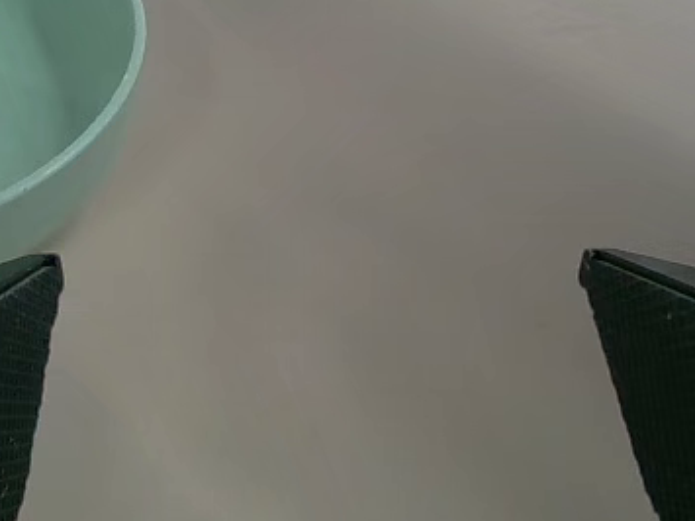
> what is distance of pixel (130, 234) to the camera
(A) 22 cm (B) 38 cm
A
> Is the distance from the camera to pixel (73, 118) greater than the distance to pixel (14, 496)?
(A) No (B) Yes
B
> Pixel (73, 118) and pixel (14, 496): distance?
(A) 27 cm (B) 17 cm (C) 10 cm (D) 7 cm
B
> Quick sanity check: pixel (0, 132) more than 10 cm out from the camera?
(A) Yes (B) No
A
